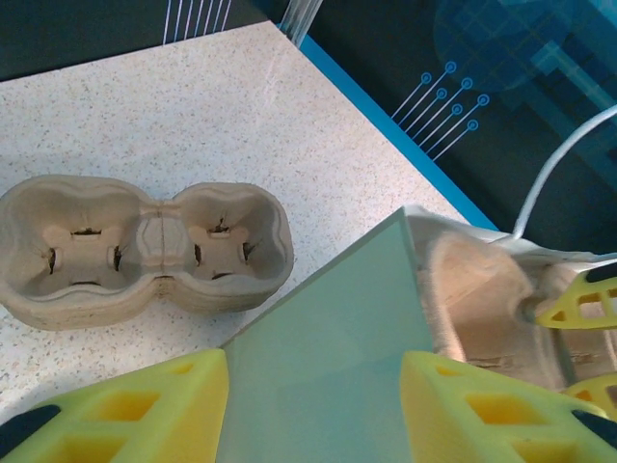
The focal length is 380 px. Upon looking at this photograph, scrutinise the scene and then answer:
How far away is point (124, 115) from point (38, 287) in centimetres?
25.5

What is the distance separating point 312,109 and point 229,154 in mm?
186

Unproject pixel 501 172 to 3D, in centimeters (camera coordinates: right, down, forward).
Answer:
(32.4, -9.8, 62.4)

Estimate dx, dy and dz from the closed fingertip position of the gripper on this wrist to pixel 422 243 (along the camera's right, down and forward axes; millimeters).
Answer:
(43, -29, 53)

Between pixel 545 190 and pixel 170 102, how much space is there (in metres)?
0.58

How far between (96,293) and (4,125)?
24.7cm

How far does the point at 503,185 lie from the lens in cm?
63.4

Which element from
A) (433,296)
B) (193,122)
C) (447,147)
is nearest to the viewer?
(433,296)

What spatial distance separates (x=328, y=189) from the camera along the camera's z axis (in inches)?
20.74

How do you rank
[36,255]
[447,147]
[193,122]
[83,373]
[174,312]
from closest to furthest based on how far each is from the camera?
[36,255], [83,373], [174,312], [193,122], [447,147]

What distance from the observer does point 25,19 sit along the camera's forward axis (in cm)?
36.3

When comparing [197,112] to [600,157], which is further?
[600,157]

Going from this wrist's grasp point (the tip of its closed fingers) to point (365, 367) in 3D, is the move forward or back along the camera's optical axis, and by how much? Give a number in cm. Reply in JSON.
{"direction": "forward", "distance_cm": 5.4}

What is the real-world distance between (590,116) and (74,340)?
669 millimetres

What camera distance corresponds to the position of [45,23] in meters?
0.38

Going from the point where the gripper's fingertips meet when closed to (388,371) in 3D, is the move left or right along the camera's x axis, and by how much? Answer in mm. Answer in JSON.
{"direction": "right", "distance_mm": 28}

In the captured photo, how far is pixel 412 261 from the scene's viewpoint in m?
0.14

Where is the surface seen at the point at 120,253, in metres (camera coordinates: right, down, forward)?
(-0.155, 0.018, 0.307)

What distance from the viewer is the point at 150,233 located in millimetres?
285

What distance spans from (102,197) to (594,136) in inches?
24.35

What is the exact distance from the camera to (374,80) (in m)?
0.68

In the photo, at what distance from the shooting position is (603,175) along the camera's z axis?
539 mm

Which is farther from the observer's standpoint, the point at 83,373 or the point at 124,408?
the point at 83,373

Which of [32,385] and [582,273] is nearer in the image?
[582,273]

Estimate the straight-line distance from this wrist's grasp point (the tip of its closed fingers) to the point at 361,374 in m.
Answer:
0.06

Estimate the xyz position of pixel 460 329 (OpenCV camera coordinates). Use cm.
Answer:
(7.8, 5.1, 19.3)

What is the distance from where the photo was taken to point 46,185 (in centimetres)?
26.9
